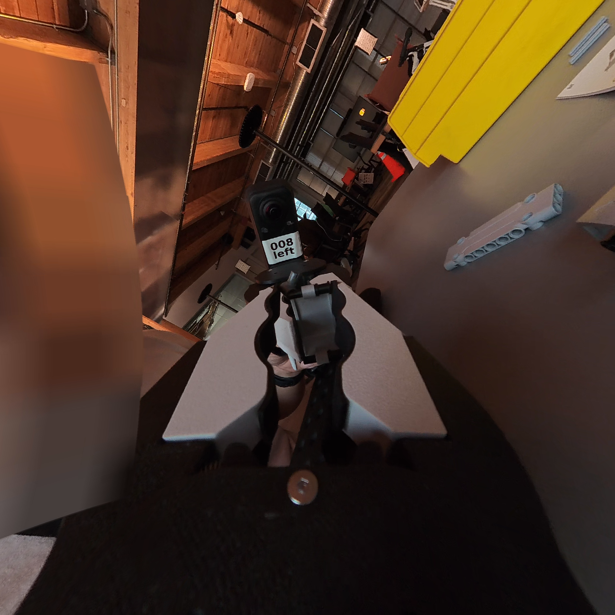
the spot at pixel (273, 356) distance from viewpoint:
26.6 cm
the spot at pixel (329, 3) depth from viewpoint:
468.9 cm
the spot at pixel (344, 416) distance from lens:
7.2 cm
measured depth of the spot at pixel (86, 576):
4.0 cm
farther from lens, the spot at pixel (204, 35) or the spot at pixel (178, 119):
The spot at pixel (178, 119)
estimated depth of the spot at pixel (267, 259):
27.9 cm
spatial distance the spot at pixel (273, 356) to the spot at pixel (267, 259):
10.3 cm
est. distance the spot at pixel (329, 3) to the spot at pixel (178, 119):
454.7 cm
